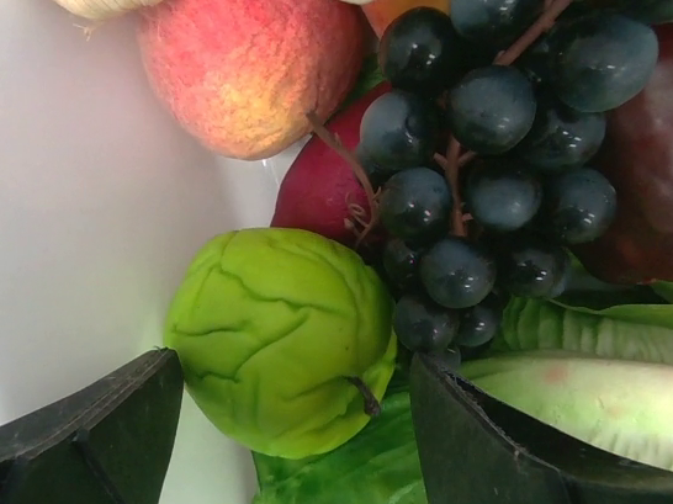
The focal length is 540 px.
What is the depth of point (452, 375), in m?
0.119
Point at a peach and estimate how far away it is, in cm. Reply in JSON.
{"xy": [250, 60], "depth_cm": 14.5}
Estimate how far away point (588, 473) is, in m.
0.067
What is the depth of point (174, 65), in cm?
15.1
